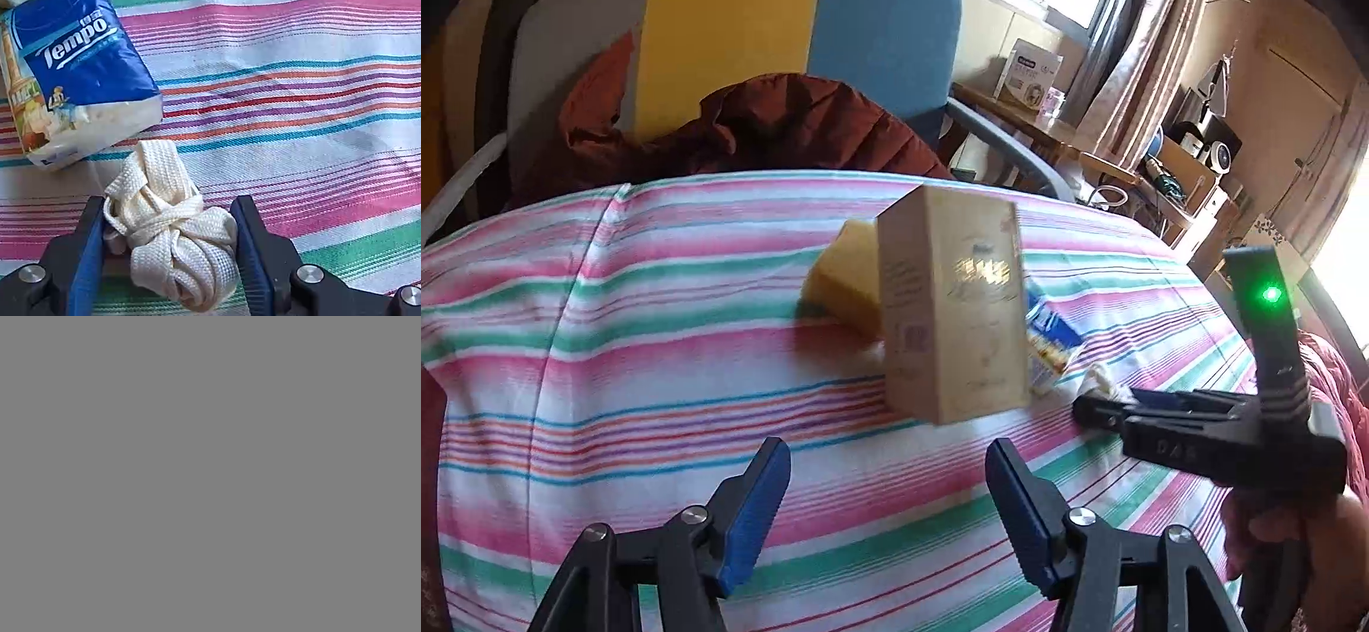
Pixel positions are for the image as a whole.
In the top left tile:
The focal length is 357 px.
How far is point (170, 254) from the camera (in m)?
0.096
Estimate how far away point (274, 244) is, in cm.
9.1
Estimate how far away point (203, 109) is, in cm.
14.2
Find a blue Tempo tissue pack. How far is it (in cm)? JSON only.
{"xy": [79, 67], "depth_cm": 12.4}
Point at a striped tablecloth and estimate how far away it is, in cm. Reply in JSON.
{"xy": [345, 55], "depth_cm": 15.0}
